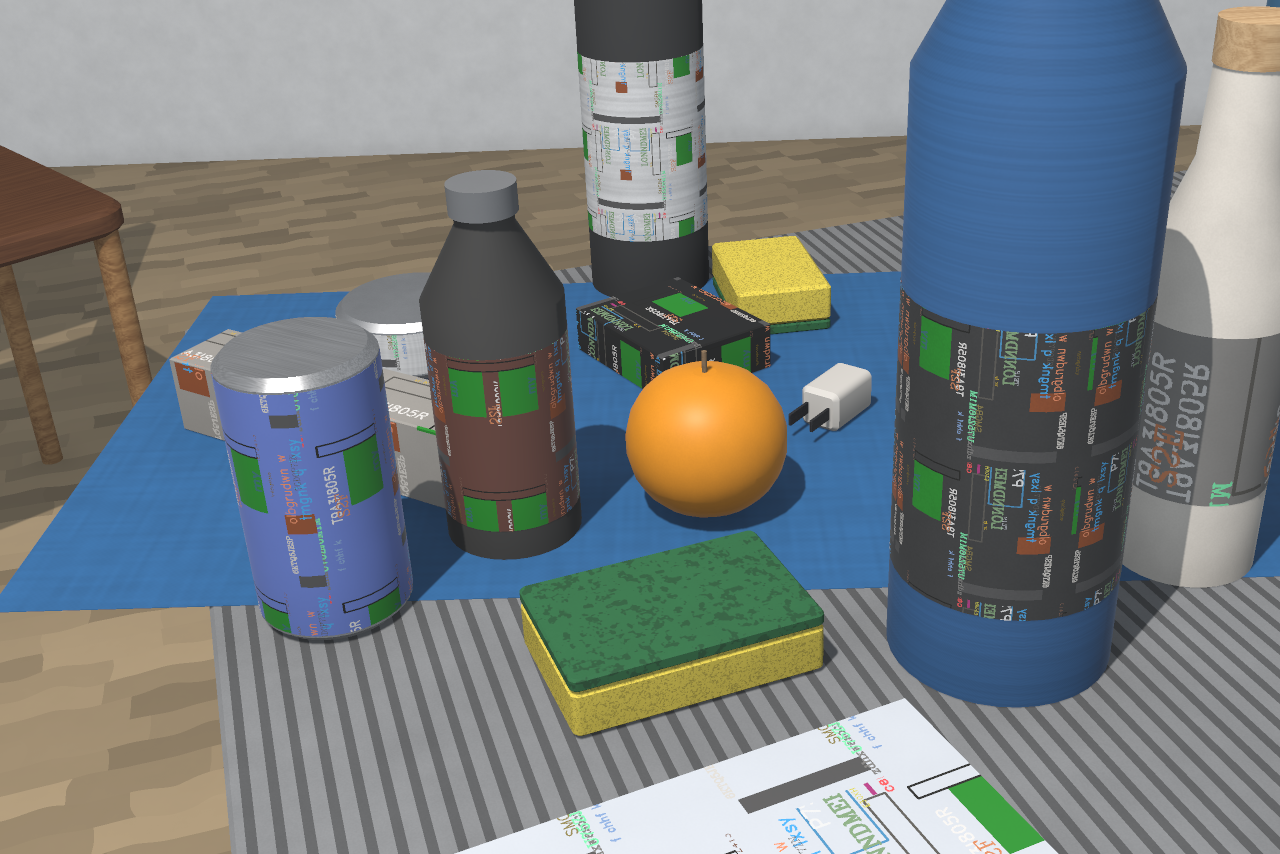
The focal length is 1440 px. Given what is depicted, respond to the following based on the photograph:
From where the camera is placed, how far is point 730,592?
573 millimetres

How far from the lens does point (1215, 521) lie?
59.3cm

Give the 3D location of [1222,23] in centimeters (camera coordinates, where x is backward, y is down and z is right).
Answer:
(-52.6, -14.7, 21.2)

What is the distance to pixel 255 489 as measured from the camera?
57.1 centimetres

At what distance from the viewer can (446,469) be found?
2.118ft

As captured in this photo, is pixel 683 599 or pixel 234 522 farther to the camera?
pixel 234 522

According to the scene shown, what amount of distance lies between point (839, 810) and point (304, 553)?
236mm

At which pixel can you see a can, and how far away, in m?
[315, 475], 0.564 m

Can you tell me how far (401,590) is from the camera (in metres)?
0.613

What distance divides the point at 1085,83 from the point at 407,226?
8.135ft

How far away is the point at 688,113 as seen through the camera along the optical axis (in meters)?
0.861

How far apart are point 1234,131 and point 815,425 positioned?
0.850ft

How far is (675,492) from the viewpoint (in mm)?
647

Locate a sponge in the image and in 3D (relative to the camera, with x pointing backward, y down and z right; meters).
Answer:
(669, 630), at (-0.553, 0.078, 0.011)

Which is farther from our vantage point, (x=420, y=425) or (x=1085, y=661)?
(x=420, y=425)

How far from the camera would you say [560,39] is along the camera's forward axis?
3.121 meters

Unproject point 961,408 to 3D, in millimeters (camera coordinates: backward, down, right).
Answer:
(-497, -6, 111)

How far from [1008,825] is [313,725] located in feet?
0.854
